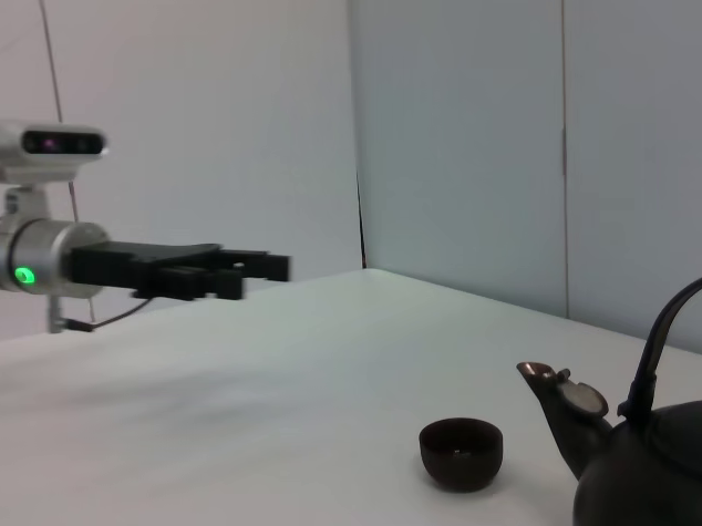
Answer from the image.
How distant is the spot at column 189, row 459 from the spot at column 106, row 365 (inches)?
9.8in
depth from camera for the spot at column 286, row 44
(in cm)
91.4cm
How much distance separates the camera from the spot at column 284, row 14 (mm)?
906mm
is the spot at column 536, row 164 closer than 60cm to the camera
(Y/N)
N
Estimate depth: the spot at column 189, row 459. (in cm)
47.1cm
